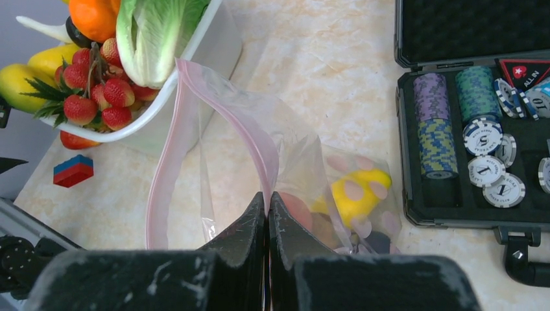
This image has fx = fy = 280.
the surface at 450,139 range from camera (inches) = 13.0
the surface at 452,140 camera depth (inches) = 13.0
est. distance the surface at 450,139 to the surface at 122,138 (inches) = 16.3
